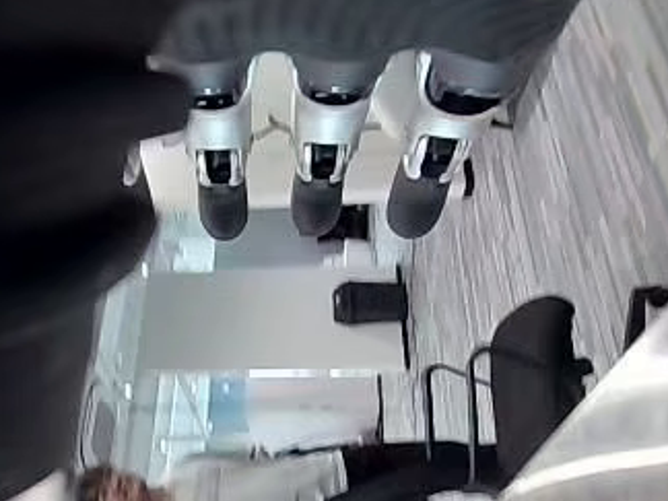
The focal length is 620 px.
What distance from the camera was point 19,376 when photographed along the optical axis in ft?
0.19

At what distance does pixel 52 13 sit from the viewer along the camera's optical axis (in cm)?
5.0

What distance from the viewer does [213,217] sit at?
0.599ft

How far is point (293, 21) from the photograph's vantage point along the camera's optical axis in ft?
0.27

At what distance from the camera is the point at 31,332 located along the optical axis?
2.25 inches

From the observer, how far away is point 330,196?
0.17 m

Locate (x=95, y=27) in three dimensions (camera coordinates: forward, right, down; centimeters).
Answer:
(5.4, -2.0, -1.9)

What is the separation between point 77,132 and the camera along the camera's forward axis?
0.06 metres

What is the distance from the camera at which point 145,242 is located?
0.07 m

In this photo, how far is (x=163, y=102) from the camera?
6.3 centimetres
